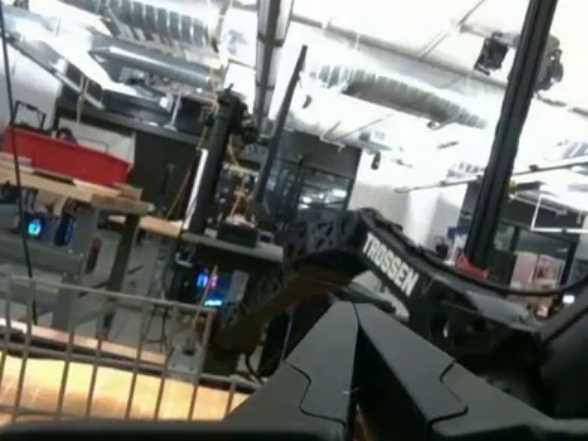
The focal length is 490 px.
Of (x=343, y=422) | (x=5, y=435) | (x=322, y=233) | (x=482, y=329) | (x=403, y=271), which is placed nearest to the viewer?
(x=5, y=435)

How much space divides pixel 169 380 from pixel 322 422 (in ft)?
2.452

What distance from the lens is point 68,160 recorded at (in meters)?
2.620

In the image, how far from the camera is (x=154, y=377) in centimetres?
74.3

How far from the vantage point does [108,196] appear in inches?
95.79

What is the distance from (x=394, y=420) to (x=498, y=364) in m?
0.265

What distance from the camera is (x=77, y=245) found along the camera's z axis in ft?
7.765

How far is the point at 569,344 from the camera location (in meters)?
0.268

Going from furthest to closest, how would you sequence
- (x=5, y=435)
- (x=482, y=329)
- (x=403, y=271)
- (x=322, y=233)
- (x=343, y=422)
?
(x=322, y=233) → (x=403, y=271) → (x=482, y=329) → (x=343, y=422) → (x=5, y=435)

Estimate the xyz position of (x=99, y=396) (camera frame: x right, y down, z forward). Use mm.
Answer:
(-253, 230, 626)

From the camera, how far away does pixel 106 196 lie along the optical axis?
2.419 meters

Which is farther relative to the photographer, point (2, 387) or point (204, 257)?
point (204, 257)

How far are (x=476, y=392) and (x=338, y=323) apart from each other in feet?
0.105

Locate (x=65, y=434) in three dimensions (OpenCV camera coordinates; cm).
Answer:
(-1.7, 1.6, 3.5)

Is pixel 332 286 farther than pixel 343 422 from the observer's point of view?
Yes

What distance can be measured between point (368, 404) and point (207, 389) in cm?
71.7

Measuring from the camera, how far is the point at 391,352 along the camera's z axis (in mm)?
78

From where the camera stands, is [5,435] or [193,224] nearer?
[5,435]

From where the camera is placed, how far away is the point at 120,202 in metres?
2.559

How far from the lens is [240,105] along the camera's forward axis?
1.428 meters

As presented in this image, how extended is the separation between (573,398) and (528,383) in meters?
0.029

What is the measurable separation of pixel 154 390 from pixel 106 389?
0.070 metres

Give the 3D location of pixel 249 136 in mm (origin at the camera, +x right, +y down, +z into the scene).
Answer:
(-143, -267, 1574)
